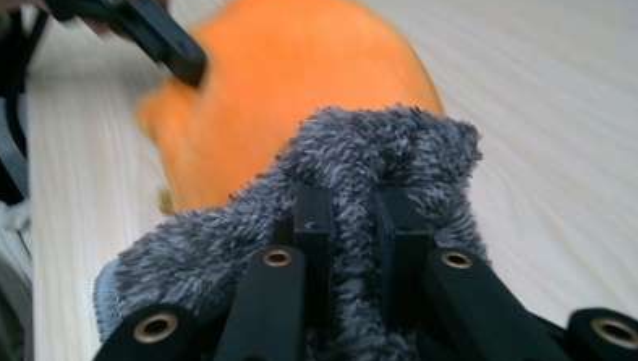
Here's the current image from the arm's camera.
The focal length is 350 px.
[request] How far from the camera would you say the spot at 611,206 is?
[reply] 19.9 centimeters
[request] Along the viewing direction, how far away is the spot at 546,209?
[reply] 19.8 centimeters
[request] what depth is the spot at 256,219 at
[reply] 8.4 centimeters
[request] Camera-to-spot at 561,151 range?
[reply] 22.7 centimeters
[request] What distance is the spot at 407,347 from the camera at?
[reply] 7.4 centimeters
[request] Which of the spot at 528,10 or the spot at 246,170 is the shorter distance from the camera?
[reply] the spot at 246,170
